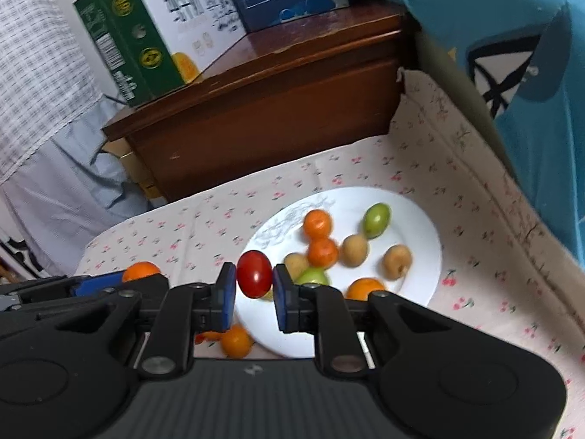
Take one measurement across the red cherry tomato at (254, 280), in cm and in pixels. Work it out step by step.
Actual span ≈ 2.2 cm
Endpoints: (254, 250), (254, 298)
Span in the image = 298 - 250 = 48 px
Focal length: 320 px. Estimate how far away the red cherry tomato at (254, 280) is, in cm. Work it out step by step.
Distance from the camera = focal length * actual span / span in the image = 320 * 2.2 / 48 = 14.7 cm
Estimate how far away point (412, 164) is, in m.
0.36
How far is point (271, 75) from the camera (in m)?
0.39
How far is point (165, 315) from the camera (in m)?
0.08
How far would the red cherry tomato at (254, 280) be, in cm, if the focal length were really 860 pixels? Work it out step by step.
Distance from the camera = focal length * actual span / span in the image = 860 * 2.2 / 48 = 39.4 cm
